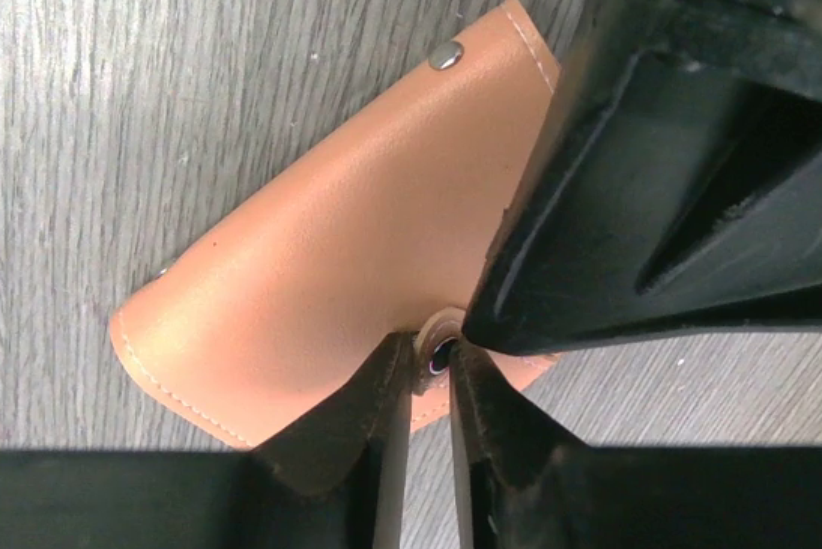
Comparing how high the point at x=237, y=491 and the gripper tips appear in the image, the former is lower.
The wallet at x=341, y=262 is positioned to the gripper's left.
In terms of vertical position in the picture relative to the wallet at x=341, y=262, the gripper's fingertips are further down.
